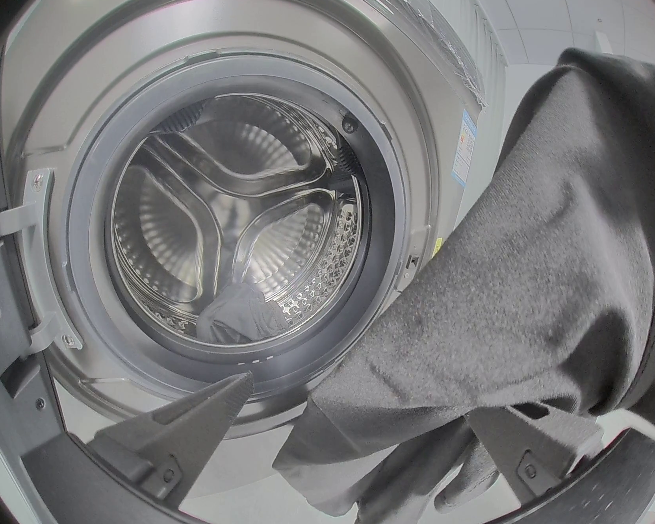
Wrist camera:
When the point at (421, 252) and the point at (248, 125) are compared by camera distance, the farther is the point at (248, 125).
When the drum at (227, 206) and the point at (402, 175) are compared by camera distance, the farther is the drum at (227, 206).
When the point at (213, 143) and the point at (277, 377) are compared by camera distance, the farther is the point at (213, 143).
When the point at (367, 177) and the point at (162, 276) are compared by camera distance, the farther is the point at (162, 276).
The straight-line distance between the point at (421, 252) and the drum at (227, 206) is 35 centimeters.
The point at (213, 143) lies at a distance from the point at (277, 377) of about 40 centimeters.
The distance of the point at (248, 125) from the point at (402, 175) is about 31 centimeters.
